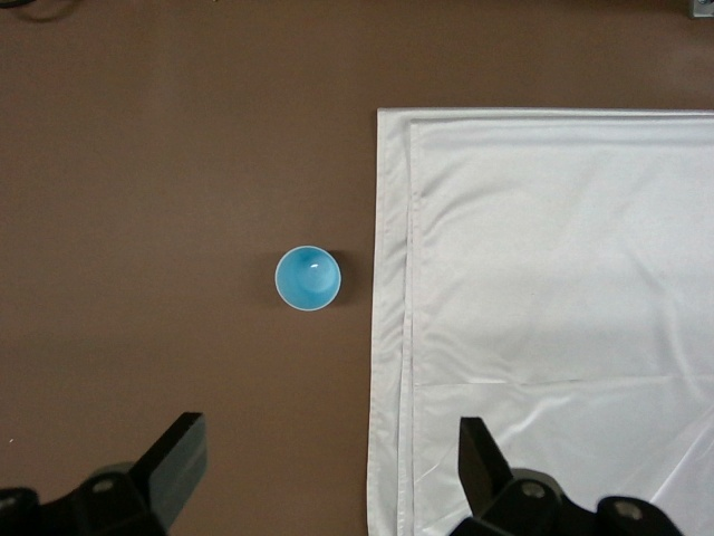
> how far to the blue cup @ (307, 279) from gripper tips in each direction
Left 6.2 cm, up 1.6 cm and forward 42.6 cm
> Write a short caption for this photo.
A small blue cup sits on a brown surface beside a folded white cloth, with black gripper fingers at the bottom edge.
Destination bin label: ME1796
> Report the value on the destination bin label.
The destination bin label is ME1796.
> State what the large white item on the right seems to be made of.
It seems to be made of smooth, slightly shiny fabric.
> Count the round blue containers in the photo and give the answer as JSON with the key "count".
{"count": 1}
